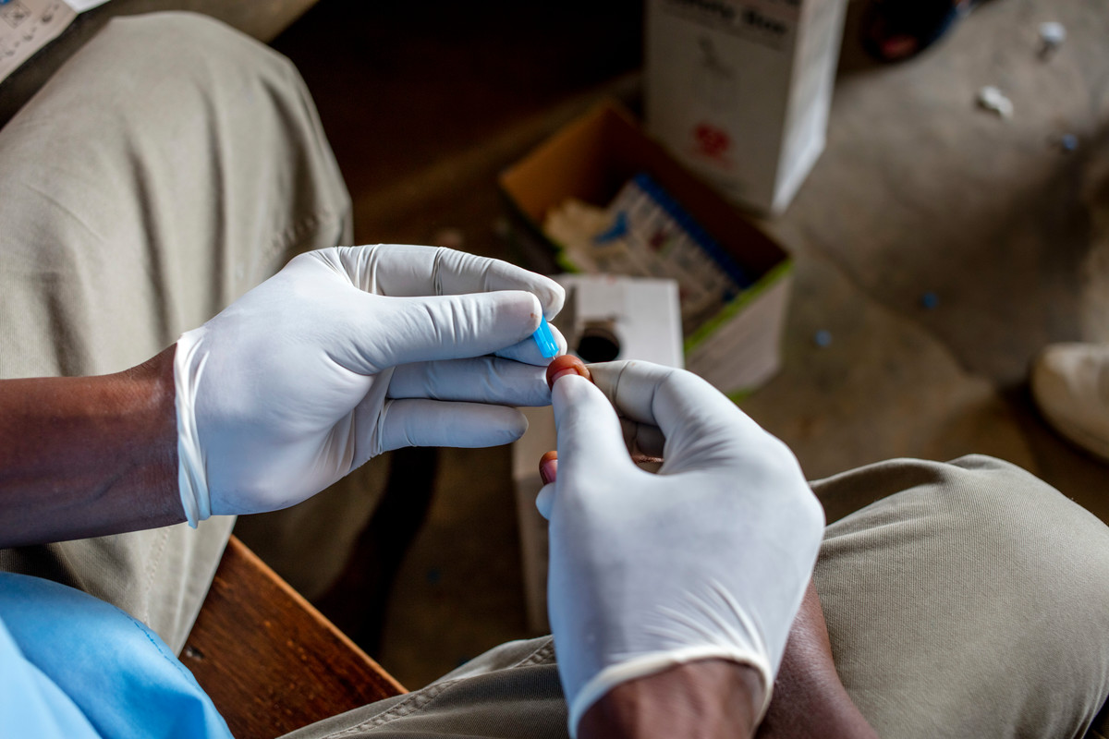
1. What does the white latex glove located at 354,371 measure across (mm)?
Approximately 90 millimeters
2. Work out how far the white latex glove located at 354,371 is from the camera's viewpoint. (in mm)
Approximately 411 millimeters
